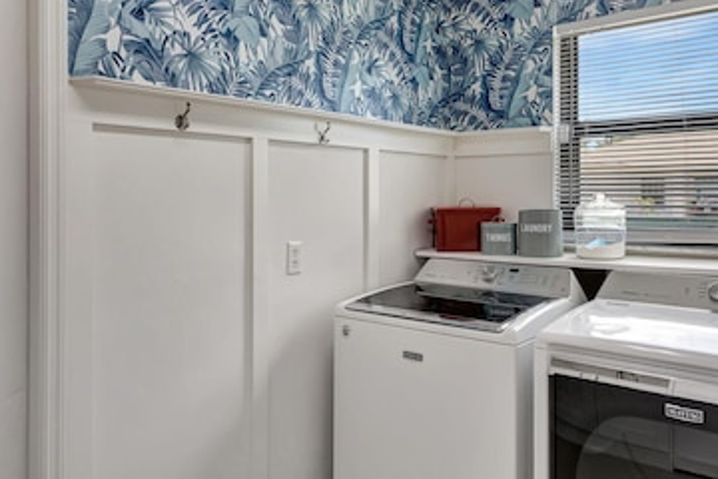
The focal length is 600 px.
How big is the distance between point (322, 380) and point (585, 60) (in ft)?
5.90

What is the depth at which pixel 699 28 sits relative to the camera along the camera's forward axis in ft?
7.86

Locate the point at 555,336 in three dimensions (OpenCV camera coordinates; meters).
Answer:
(0.55, 0.26, 1.77)

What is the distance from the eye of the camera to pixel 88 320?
1595 mm

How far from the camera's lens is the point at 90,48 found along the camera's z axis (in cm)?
154

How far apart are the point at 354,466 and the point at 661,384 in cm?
107

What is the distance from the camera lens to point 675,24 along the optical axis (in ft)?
8.03

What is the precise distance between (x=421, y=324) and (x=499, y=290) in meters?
0.52

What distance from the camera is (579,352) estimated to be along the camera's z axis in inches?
68.7

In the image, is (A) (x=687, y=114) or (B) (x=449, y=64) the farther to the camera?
(B) (x=449, y=64)

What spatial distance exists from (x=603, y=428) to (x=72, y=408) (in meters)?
1.41

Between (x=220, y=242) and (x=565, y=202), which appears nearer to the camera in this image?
(x=220, y=242)

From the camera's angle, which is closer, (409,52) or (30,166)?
(30,166)

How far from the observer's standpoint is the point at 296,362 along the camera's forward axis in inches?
88.3

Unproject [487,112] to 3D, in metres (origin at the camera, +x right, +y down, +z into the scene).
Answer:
(0.62, -0.62, 2.91)

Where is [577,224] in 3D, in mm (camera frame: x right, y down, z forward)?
(912, -74, 2583)

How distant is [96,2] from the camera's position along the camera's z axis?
1.54m

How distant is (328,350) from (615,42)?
1.79 m

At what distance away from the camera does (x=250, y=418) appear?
2.09 metres

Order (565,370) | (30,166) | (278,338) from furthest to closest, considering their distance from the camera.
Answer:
(278,338)
(565,370)
(30,166)

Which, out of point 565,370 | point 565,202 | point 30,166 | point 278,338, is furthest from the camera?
point 565,202

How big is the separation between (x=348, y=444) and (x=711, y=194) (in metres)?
1.70

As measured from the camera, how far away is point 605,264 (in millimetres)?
2279
